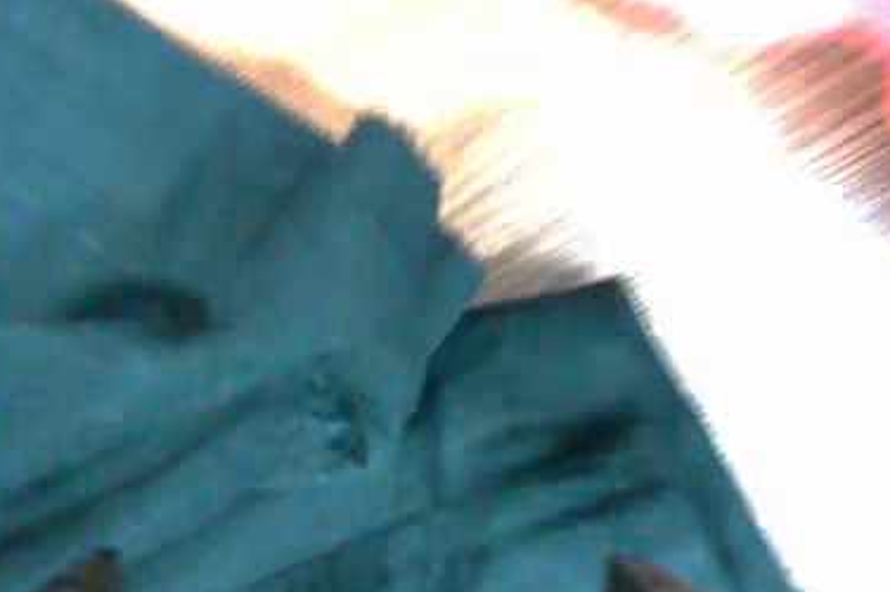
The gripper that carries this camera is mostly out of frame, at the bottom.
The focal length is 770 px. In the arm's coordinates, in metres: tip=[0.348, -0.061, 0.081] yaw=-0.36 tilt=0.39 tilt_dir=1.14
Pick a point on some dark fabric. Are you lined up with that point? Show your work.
Dark fabric: at (48, 320)
Where the gripper would land: (372, 451)
Gap right in the image ≈ -0.074 m
Gap up in the image ≈ 0.028 m
Image right, in the arm's axes = (cos(yaw), sin(yaw)) = (cos(-0.36), sin(-0.36)) = (0.936, -0.352)
Image up, in the arm's axes = (-sin(yaw), cos(yaw)) = (0.352, 0.936)
Move = gap right × image right + gap up × image up = -0.074 × (0.936, -0.352) + 0.028 × (0.352, 0.936) = (-0.059, 0.052) m
Target = tip + move = (0.348, -0.061) + (-0.059, 0.052) = (0.289, -0.009) m
Distance to move = √((-0.059)² + 0.052²) = 0.079 m
Lined up (within 0.02 m)? 0.079 ≥ 0.02, so no
